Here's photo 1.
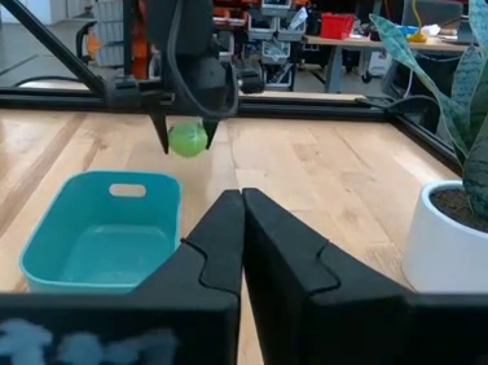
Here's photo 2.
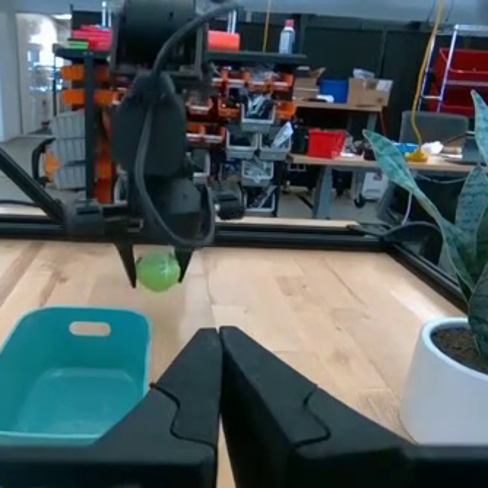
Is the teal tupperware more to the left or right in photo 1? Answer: Left.
